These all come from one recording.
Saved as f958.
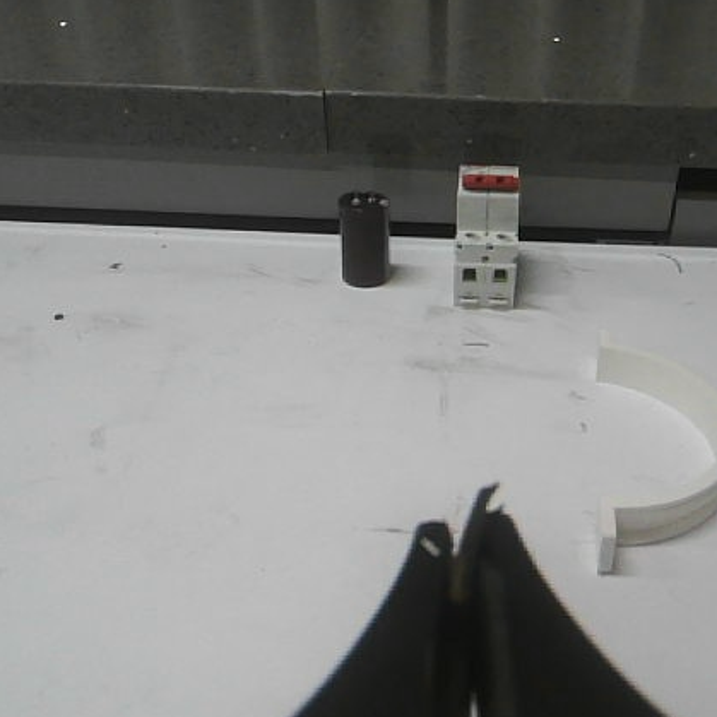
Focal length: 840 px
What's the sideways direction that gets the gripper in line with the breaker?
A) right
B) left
A)
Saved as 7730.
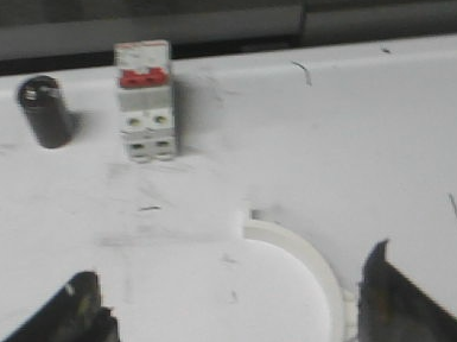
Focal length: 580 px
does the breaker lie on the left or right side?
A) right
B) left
B)
